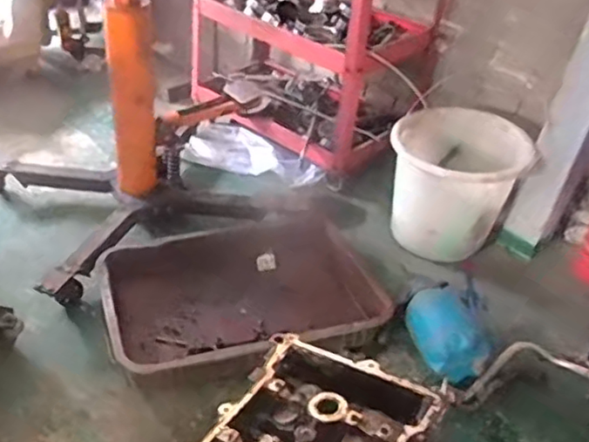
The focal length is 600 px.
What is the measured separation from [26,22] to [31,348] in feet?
4.895

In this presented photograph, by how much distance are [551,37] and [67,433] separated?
1596mm

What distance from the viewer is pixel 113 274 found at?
139.4 cm

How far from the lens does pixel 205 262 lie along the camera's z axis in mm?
1533

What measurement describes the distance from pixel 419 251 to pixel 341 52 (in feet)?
1.844

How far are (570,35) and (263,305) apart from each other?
42.91 inches

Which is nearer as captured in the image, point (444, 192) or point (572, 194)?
point (444, 192)

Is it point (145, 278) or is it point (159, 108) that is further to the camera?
point (159, 108)

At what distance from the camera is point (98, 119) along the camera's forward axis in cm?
227.9

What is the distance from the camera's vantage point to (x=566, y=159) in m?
1.523

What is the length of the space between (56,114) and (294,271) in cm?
131.0

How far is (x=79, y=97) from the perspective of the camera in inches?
91.90

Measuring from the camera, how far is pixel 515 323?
5.048ft

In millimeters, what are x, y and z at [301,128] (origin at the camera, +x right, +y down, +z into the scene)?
(11, -297, 1991)

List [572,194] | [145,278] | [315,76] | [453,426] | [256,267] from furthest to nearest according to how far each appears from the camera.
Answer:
[315,76]
[572,194]
[256,267]
[145,278]
[453,426]

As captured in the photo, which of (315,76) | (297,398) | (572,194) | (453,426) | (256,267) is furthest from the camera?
(315,76)

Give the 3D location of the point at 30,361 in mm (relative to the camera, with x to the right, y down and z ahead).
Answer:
(-570, 302, 1200)

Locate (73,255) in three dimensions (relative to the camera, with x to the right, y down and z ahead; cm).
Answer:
(-53.9, 8.4, 138.9)

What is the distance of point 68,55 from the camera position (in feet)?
7.601

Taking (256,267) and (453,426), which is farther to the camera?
(256,267)

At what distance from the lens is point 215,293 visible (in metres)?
1.492

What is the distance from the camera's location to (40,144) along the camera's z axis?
6.710 ft

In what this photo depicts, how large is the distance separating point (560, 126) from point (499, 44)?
0.441 meters
